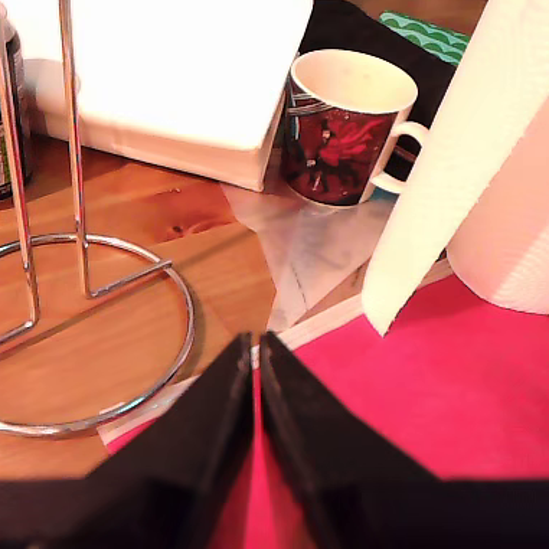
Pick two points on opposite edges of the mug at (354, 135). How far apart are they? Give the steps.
Physical size ≈ 10.7 cm
Edge pixels: (349, 205), (362, 53)
Size in the image = √((362 - 349)² + (205 - 53)²) = 153 px
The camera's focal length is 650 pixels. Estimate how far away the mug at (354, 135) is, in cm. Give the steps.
Distance = focal length × physical size / size in the image = 650 × 10.7 / 153 = 45.5 cm
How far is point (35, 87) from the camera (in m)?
0.407
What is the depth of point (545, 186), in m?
0.341
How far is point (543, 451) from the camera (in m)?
0.307
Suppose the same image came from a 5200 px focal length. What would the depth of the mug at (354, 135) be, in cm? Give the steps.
Distance = focal length × physical size / size in the image = 5200 × 10.7 / 153 = 363.7 cm
